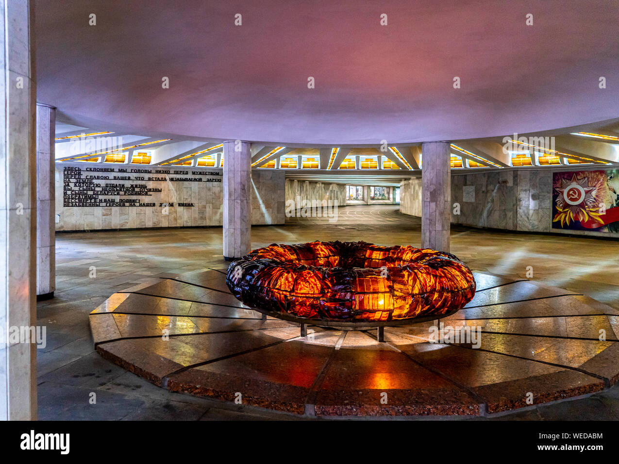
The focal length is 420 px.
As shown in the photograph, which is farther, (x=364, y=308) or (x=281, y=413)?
(x=364, y=308)

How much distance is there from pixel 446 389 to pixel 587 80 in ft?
22.6

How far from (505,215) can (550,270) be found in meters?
14.7

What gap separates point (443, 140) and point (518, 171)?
15.3 meters

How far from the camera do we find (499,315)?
6796mm

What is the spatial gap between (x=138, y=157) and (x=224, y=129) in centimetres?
1386

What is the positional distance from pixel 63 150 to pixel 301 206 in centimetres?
2616

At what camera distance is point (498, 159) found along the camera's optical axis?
20.5m

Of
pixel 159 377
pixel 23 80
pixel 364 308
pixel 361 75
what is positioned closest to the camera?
pixel 23 80

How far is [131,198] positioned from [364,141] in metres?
17.5

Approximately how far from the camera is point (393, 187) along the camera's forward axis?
7735 cm

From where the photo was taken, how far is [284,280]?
5506mm

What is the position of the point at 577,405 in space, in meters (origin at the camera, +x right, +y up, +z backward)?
(2.62, -1.69, -4.05)

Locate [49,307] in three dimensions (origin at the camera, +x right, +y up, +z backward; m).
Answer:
(-4.82, -1.41, -7.73)

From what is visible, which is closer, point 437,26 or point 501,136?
point 437,26

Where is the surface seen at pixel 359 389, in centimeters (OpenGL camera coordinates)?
(51, -158, -418)

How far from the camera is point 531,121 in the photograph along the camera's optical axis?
10166 mm

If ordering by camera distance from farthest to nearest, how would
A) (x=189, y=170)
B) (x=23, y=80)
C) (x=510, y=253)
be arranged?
(x=189, y=170)
(x=510, y=253)
(x=23, y=80)

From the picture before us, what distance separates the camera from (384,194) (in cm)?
7980

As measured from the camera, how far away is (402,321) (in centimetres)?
541

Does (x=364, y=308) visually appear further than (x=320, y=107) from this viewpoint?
No

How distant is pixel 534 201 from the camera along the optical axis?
2418 cm

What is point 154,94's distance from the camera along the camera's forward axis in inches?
354
